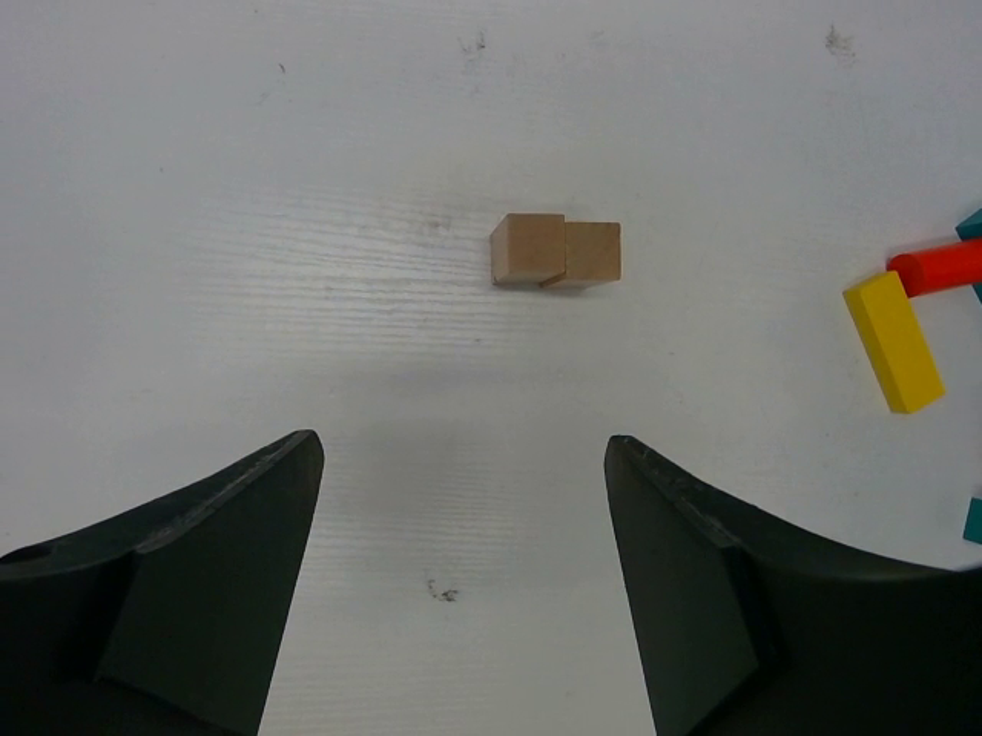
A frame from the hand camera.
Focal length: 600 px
If the brown block seen at (527, 241) were moved to the other side of the teal cube seen at (973, 525), which way would it travel in the picture, right or left?
right
Suppose the robot is aiming for the teal cube seen at (973, 525) but is positioned above the brown block seen at (527, 241) by mistake. To fix this, should it move left or right?
right
Is the left half of the image free of the yellow bar?
yes
